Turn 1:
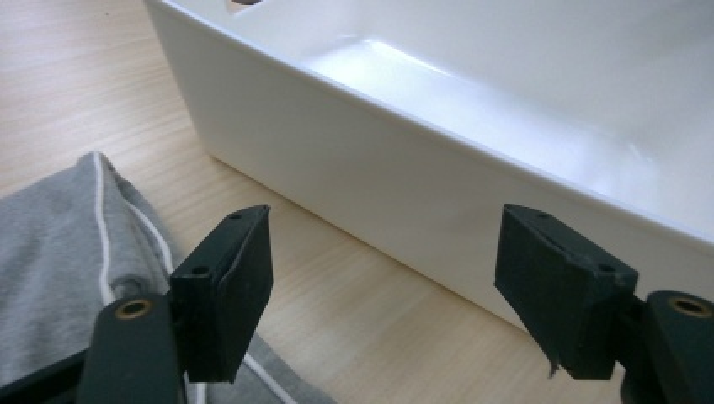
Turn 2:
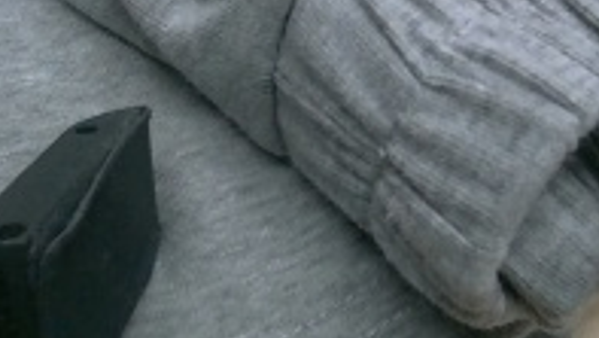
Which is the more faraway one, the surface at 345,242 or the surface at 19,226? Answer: the surface at 345,242
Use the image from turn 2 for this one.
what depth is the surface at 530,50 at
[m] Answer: roughly 0.080 m
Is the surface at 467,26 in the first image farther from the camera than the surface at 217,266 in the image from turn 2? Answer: yes
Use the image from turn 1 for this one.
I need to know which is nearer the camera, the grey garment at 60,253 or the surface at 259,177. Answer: the grey garment at 60,253
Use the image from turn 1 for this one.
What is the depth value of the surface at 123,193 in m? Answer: roughly 0.174 m
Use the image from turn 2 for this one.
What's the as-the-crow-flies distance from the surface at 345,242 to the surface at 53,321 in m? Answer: roughly 0.044 m
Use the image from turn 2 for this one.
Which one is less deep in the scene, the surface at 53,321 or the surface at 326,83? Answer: the surface at 53,321
